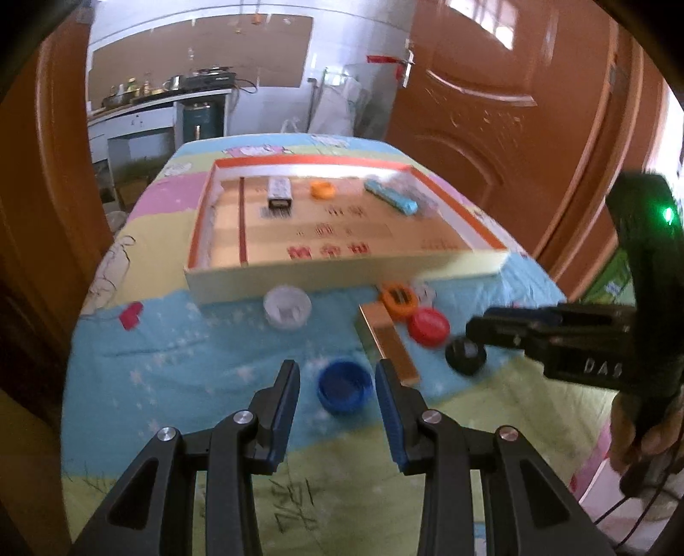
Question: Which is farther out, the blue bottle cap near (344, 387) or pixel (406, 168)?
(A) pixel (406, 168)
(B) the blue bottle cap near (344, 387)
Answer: (A)

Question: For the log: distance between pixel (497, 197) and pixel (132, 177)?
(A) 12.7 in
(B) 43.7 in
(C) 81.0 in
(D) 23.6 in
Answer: (C)

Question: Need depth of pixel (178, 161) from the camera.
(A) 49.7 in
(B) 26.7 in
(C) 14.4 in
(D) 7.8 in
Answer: (C)

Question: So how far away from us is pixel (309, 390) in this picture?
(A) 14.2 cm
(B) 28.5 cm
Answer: (A)

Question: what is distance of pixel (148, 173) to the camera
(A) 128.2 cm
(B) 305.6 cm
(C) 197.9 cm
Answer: (A)

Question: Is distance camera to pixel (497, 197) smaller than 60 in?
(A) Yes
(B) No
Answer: (A)

